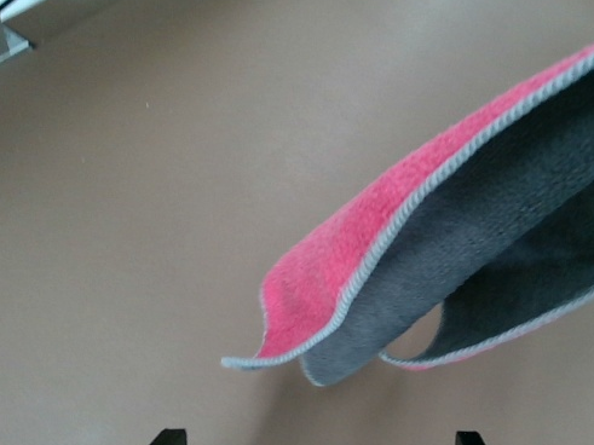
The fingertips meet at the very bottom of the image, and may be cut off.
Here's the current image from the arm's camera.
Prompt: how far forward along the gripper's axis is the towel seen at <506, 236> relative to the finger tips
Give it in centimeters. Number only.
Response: 6.5

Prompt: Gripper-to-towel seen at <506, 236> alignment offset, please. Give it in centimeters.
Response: right: 8.3 / up: 7.1

